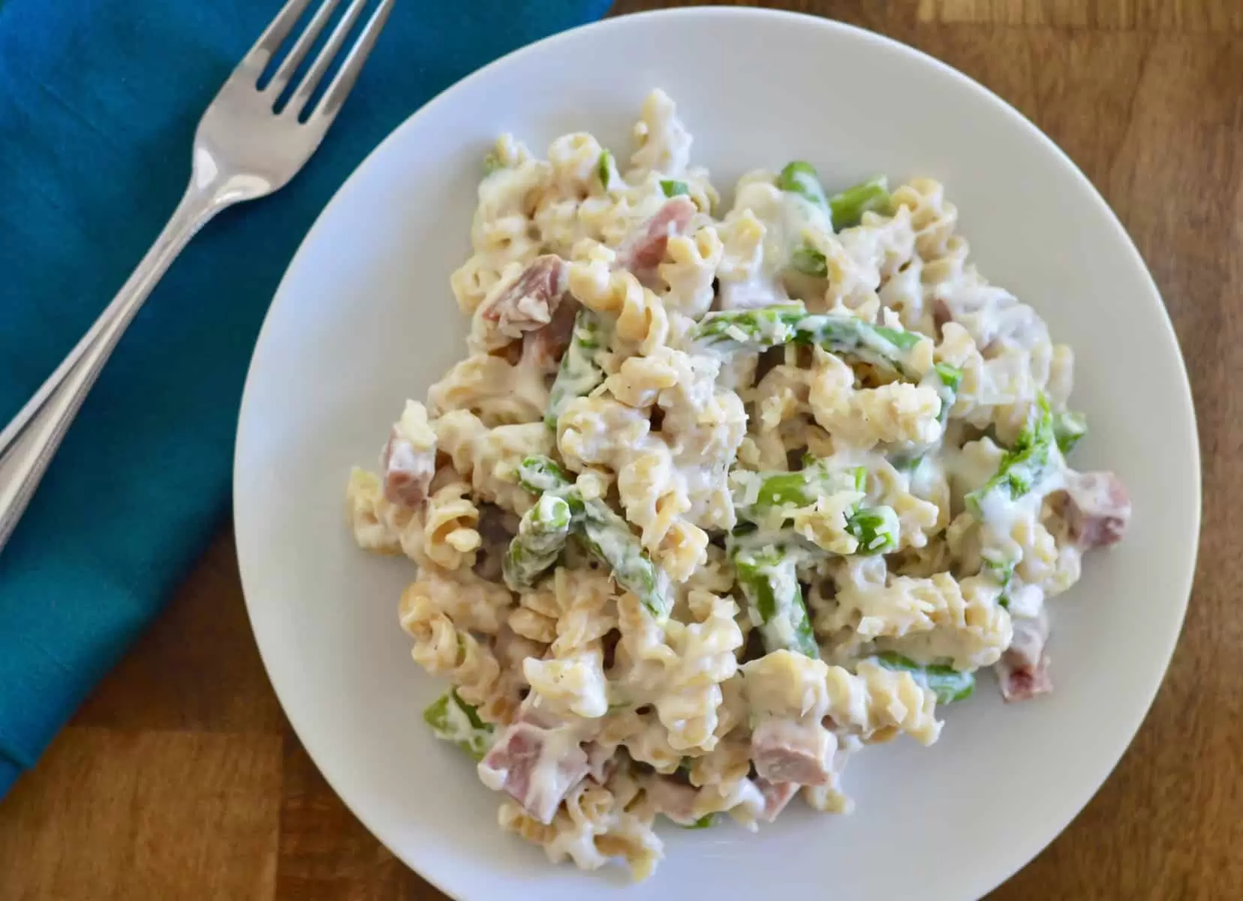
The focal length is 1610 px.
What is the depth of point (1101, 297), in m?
0.373
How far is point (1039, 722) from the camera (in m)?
0.371
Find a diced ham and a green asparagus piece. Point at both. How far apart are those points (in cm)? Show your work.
Diced ham: pixel (534, 767), depth ≈ 35.0 cm
Green asparagus piece: pixel (808, 333), depth ≈ 34.9 cm
Difference across the image ≈ 11.2 cm
Depth difference = 35.0 - 34.9 = 0.1 cm
Total distance = √(difference across the image² + depth difference²) = √(11.2² + 0.1²) = 11.2 cm
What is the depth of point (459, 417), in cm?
35.6
